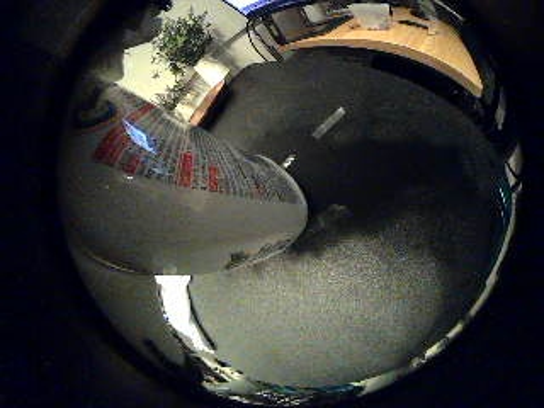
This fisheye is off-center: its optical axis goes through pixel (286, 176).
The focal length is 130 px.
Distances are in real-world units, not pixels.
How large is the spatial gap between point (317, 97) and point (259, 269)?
195mm

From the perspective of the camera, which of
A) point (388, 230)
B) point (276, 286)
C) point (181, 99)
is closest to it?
point (388, 230)

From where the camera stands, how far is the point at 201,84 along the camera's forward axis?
1.464 ft

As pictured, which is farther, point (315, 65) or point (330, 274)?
point (315, 65)

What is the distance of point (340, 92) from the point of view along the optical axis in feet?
0.410

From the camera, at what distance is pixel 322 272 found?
0.075 metres

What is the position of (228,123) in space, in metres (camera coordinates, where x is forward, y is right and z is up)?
(0.248, -0.129, 0.105)

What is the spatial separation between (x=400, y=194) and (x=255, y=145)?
0.161 meters

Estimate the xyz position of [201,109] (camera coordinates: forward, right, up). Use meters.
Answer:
(0.387, -0.327, 0.233)

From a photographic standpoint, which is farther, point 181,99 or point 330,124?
point 181,99

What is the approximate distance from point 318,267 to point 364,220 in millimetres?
47

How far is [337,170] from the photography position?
9.8 centimetres

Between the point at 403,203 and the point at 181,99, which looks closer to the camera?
the point at 403,203

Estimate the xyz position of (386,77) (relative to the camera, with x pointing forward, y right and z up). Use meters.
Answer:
(0.100, 0.114, 0.110)

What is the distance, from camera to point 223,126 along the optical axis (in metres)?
0.257

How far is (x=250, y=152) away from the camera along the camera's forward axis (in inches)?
6.48

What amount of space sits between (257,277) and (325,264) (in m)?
0.067

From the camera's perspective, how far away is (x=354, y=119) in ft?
0.346

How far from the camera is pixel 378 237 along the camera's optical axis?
0.067m

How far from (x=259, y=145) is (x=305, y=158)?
72 mm

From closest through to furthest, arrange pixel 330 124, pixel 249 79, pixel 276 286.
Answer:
1. pixel 276 286
2. pixel 330 124
3. pixel 249 79

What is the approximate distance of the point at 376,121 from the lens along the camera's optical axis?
3.69 inches

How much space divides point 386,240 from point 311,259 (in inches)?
2.12
